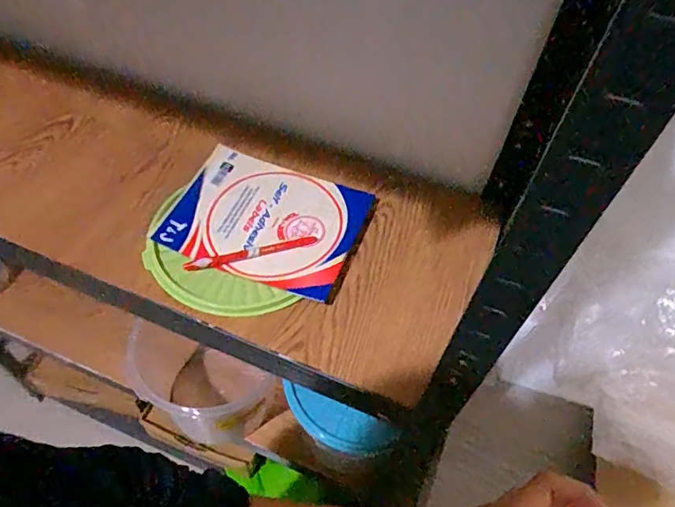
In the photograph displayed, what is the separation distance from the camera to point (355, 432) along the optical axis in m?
0.61

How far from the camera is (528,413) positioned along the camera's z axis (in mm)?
552

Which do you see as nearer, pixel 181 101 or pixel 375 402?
pixel 375 402

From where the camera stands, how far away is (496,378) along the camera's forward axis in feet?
1.91

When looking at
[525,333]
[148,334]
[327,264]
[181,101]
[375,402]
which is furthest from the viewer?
[148,334]

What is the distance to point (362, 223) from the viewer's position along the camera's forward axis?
1.954 feet

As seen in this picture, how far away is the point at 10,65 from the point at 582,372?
0.86m

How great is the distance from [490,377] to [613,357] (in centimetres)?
13.2

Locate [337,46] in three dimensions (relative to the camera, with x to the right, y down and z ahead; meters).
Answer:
(0.000, -0.255, 0.610)

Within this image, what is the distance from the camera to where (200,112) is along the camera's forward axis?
726 millimetres

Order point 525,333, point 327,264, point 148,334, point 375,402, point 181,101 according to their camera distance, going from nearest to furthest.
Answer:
point 375,402, point 327,264, point 525,333, point 181,101, point 148,334

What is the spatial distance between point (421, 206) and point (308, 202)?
147mm

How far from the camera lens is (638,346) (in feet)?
1.67

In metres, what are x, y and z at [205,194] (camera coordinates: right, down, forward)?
(-0.161, -0.072, 0.602)

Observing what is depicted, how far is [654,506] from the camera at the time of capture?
1.409 ft

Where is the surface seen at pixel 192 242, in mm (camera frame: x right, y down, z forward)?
(-165, -12, 562)

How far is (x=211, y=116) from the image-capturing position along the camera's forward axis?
2.409ft

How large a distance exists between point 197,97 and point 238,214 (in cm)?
23.3

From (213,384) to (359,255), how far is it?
0.44m

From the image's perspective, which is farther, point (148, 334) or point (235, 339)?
point (148, 334)

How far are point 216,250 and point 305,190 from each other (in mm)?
131

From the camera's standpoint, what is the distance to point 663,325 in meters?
0.50

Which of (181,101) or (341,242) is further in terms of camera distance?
(181,101)
